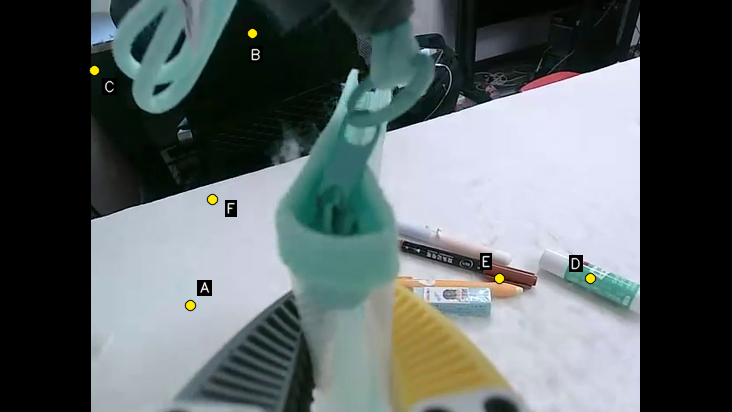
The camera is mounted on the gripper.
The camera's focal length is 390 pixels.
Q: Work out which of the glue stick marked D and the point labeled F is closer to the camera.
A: The glue stick marked D.
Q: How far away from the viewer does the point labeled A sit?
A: 13.6 inches.
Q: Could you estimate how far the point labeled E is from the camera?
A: 12.9 inches.
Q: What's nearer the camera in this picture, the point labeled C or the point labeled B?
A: The point labeled B.
